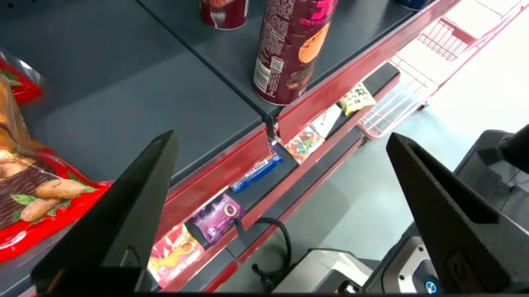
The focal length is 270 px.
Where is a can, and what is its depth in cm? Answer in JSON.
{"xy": [296, 20], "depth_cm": 23.0}
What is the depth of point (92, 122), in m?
0.268
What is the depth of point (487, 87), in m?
1.970
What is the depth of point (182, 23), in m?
0.364
